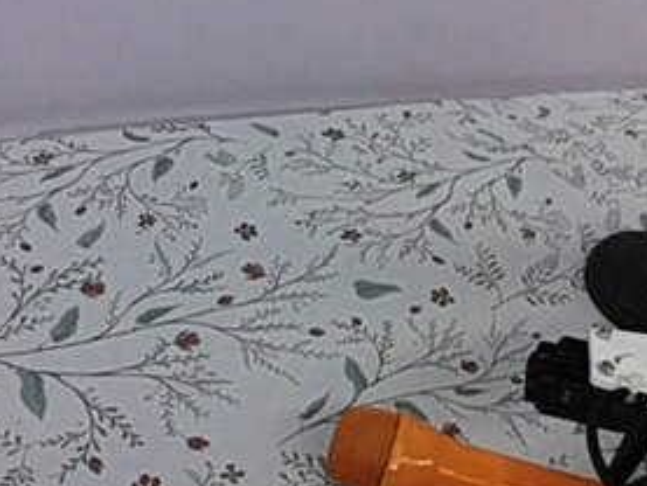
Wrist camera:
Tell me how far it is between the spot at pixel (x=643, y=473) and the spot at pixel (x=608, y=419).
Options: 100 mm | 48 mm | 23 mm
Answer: 100 mm
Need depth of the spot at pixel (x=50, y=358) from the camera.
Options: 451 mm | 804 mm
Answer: 451 mm
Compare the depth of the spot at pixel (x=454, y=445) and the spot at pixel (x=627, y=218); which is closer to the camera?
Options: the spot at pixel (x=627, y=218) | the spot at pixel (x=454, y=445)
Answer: the spot at pixel (x=454, y=445)
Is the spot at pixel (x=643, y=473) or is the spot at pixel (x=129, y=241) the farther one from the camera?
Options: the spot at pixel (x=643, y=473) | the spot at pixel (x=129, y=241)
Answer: the spot at pixel (x=129, y=241)
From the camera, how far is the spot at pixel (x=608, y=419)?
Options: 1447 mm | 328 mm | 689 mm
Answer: 328 mm
